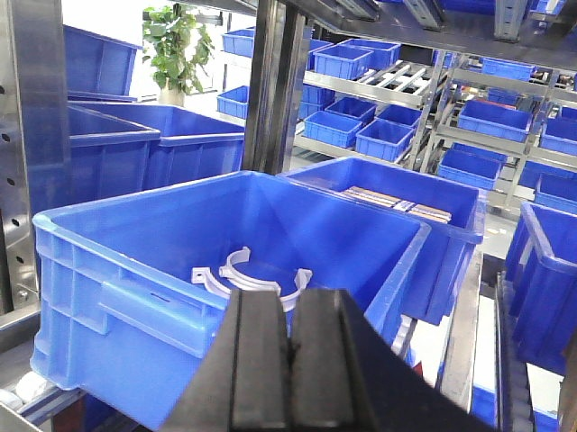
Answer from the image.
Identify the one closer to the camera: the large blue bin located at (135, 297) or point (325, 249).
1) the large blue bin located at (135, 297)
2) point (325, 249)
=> 1)
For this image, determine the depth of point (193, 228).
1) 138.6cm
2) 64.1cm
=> 2)
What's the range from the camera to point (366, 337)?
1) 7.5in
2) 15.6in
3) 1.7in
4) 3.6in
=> 4)
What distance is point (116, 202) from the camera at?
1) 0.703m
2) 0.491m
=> 2)
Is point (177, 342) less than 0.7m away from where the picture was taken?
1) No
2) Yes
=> 2)
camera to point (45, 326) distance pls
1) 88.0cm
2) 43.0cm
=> 2)
